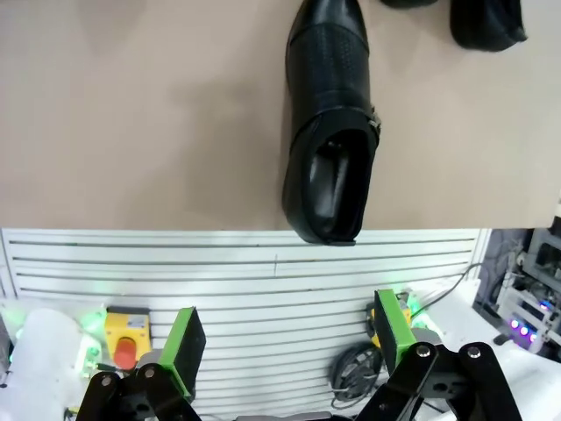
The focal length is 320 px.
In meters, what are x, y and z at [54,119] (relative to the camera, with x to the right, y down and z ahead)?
(-0.232, -0.098, 0.251)

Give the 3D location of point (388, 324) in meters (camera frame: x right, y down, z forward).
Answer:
(0.041, 0.042, 0.115)

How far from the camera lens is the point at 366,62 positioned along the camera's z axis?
277 millimetres

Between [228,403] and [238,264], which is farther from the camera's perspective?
[228,403]

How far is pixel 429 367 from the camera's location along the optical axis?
0.09m

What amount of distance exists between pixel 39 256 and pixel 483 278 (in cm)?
231.9

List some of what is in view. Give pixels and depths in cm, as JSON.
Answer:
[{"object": "lone shoe", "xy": [329, 132], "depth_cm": 24.1}, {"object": "white slatted panel", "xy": [218, 272], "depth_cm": 50.9}]

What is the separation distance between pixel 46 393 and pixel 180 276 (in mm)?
295

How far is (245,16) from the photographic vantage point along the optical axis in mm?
272

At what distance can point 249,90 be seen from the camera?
0.30 meters

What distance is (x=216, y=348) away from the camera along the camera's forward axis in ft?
1.83

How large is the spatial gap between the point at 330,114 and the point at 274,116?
0.09m

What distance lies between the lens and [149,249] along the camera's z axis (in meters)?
0.47

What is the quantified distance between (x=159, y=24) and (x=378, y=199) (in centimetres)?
31.6

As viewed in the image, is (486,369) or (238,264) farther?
(238,264)

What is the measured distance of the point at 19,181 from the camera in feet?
0.84

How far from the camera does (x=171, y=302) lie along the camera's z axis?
50.3 centimetres
